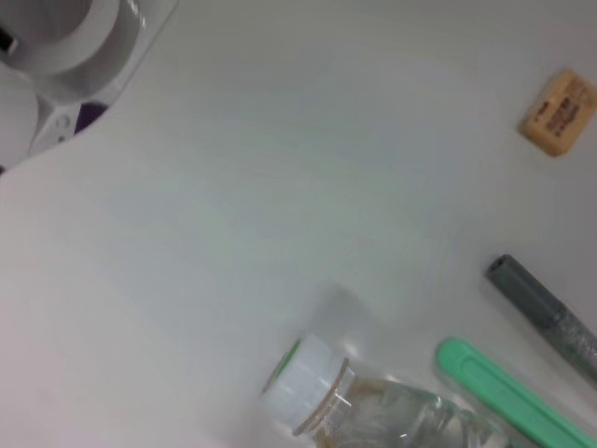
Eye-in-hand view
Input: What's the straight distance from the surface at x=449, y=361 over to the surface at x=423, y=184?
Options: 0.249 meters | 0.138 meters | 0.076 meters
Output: 0.076 meters
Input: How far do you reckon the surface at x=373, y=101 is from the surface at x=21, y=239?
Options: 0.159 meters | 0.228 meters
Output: 0.159 meters
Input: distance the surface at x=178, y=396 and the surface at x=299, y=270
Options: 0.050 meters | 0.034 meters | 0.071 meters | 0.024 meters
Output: 0.071 meters
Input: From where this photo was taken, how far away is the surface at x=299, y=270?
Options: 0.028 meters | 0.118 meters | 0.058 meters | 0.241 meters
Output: 0.241 meters
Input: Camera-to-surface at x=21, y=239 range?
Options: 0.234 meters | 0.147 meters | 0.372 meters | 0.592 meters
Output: 0.234 meters
